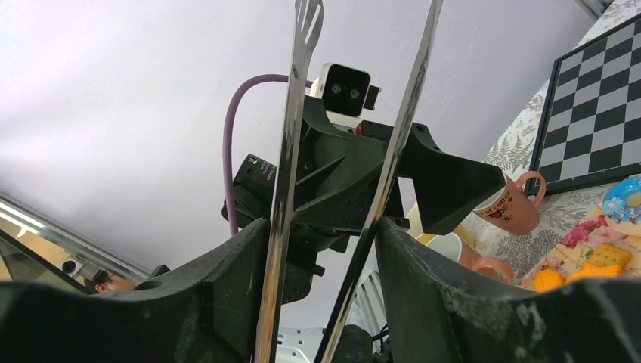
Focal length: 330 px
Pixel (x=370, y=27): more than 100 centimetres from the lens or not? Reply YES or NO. NO
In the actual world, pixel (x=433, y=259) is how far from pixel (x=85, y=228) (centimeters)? About 82.0 centimetres
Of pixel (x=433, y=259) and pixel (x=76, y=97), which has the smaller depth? Pixel (x=433, y=259)
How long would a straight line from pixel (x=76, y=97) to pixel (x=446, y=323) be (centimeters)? About 77.7 centimetres
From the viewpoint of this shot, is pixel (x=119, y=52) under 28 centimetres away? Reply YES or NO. NO
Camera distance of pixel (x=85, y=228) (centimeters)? About 70.1 centimetres
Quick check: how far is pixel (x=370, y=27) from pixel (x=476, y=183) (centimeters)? About 53.5 centimetres
